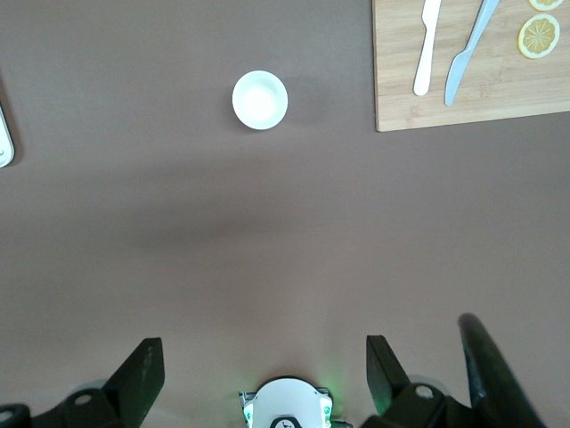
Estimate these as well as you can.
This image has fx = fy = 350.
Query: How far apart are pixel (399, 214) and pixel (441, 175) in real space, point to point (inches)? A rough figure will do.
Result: 4
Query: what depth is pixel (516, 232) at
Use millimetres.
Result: 614
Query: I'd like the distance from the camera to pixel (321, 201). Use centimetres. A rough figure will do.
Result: 60
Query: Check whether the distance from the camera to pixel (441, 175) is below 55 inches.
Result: yes
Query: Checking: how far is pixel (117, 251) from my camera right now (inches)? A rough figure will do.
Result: 24
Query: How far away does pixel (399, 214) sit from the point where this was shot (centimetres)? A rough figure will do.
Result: 60
